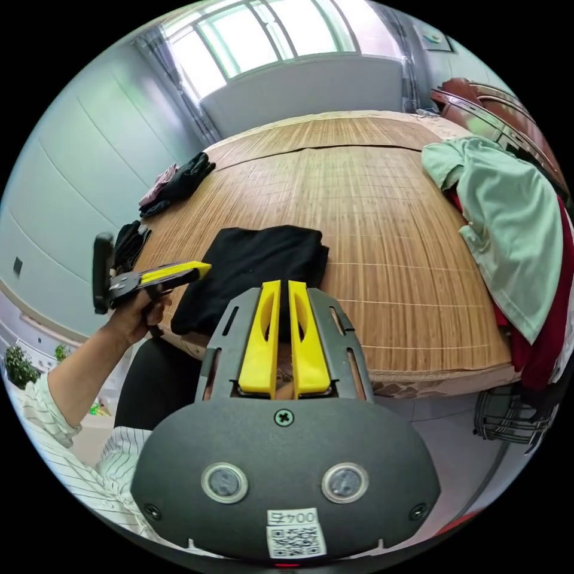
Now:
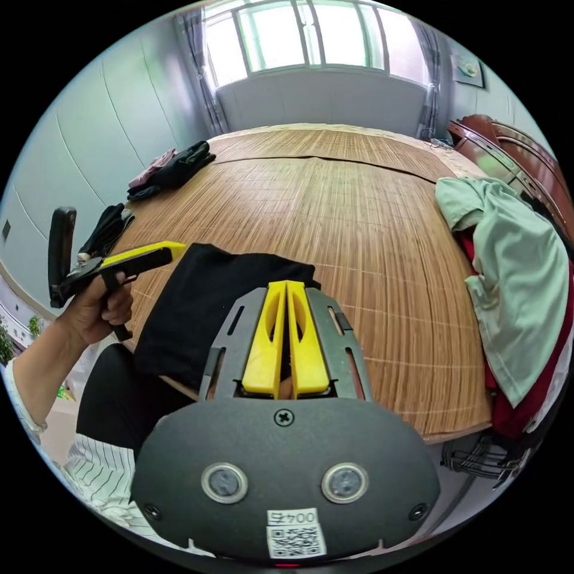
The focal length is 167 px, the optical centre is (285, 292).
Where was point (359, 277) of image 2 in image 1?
[358, 240]
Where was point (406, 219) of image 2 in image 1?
[397, 188]
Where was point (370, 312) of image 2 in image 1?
[371, 266]
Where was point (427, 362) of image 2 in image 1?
[431, 302]
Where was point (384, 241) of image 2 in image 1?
[377, 209]
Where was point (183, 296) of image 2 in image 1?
[213, 280]
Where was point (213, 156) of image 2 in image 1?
[213, 164]
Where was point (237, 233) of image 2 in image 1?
[251, 224]
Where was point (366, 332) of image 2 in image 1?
[370, 282]
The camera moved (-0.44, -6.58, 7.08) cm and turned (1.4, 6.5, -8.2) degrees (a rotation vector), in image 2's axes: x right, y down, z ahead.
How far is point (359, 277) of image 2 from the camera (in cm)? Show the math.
Match in image 1: (358, 240)
Lens distortion: too large to triangulate
Depth by eye ≈ 35.3 cm
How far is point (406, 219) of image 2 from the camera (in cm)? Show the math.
Match in image 1: (397, 188)
Lens distortion: too large to triangulate
Depth by eye ≈ 42.9 cm
